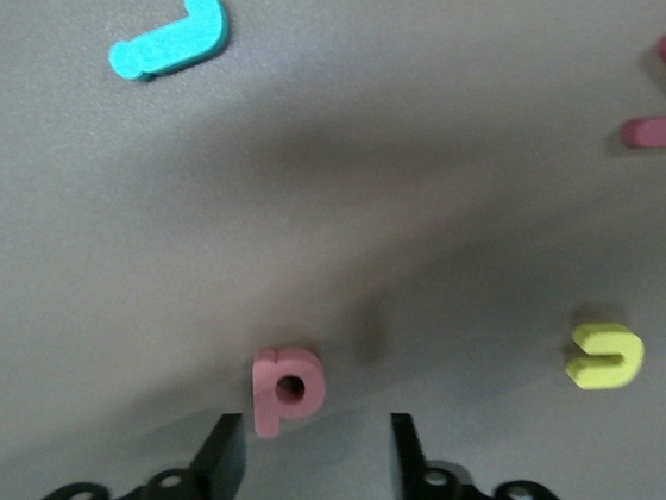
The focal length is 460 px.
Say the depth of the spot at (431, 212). Close to 15.1 centimetres.
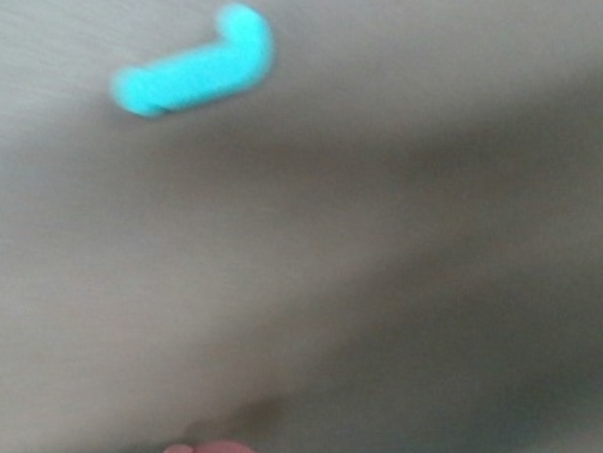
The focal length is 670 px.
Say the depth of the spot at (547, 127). Close to 15.8 centimetres.
